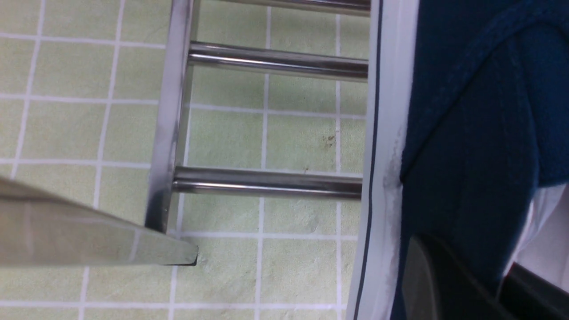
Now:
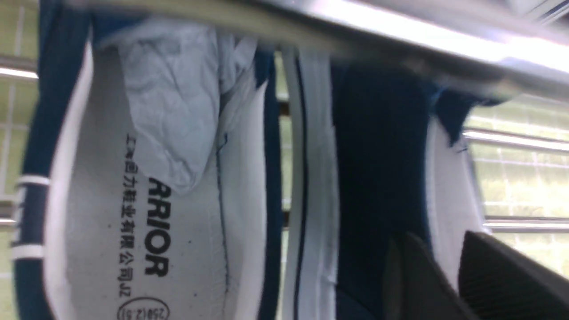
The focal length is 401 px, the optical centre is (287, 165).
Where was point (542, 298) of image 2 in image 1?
on the gripper
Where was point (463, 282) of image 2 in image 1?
on the gripper
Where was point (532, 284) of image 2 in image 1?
on the gripper
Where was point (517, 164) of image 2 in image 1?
out of view
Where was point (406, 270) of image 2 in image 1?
on the gripper
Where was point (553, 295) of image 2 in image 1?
on the gripper
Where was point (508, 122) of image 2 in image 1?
out of view
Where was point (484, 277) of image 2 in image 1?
on the gripper
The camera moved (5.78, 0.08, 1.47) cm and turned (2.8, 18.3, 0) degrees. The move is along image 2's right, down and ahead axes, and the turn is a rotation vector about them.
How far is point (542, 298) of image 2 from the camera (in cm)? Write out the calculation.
Same point in image 1: it moves with the camera, so can't triangulate
Estimated depth ~ 8.7 cm
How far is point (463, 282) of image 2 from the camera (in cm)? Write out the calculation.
Same point in image 1: it moves with the camera, so can't triangulate
Estimated depth ~ 11.1 cm
